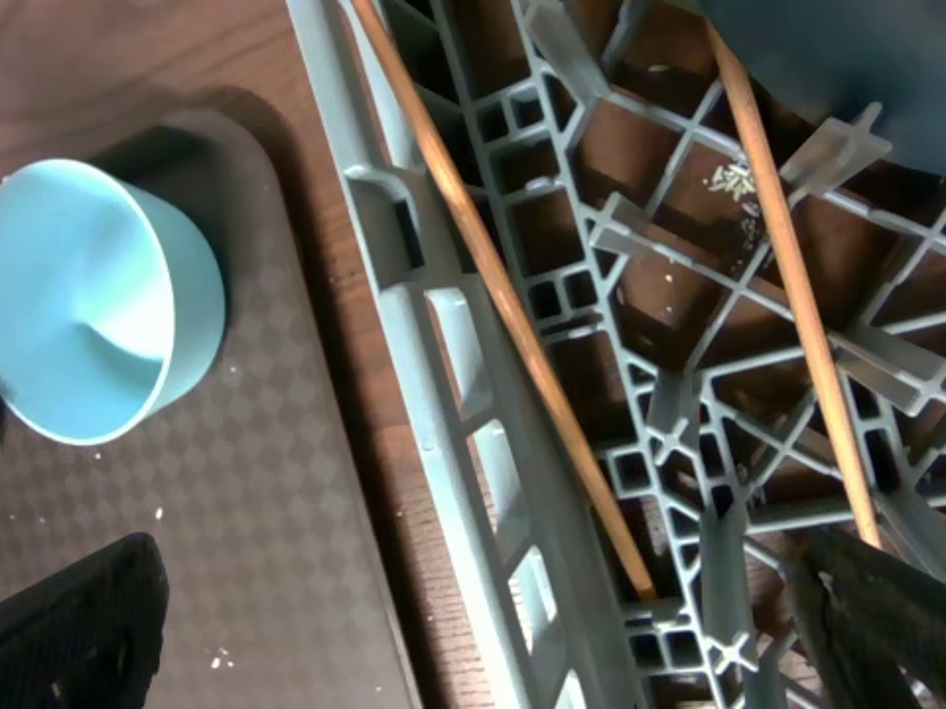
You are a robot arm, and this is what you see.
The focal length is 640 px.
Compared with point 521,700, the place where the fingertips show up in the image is higher.
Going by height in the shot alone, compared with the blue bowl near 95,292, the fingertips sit lower.
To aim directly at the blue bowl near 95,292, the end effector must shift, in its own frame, down.
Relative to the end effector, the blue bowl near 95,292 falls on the left.
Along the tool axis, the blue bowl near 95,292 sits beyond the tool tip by 228 mm.
